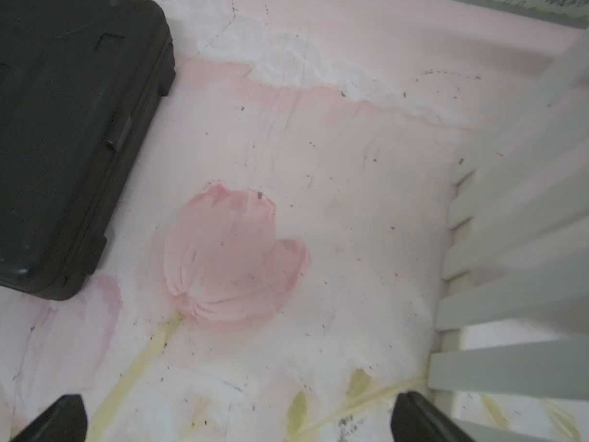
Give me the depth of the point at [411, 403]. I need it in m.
0.094
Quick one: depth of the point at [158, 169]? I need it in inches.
10.5
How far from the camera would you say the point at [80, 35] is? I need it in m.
0.230
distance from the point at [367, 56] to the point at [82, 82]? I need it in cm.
26.3
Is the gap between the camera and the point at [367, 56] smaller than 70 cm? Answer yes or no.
yes
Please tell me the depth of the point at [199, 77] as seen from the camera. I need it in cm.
31.1
